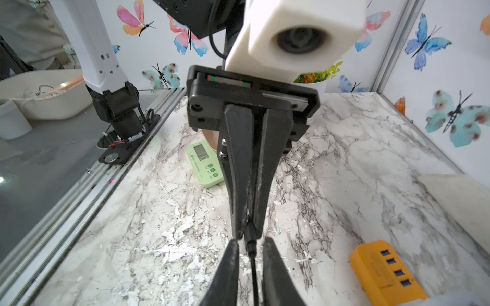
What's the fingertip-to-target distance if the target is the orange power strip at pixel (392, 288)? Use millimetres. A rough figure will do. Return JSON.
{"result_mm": 221}
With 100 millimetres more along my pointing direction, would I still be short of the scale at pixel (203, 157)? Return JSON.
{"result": true}
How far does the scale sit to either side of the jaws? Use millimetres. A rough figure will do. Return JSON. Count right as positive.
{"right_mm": -99}
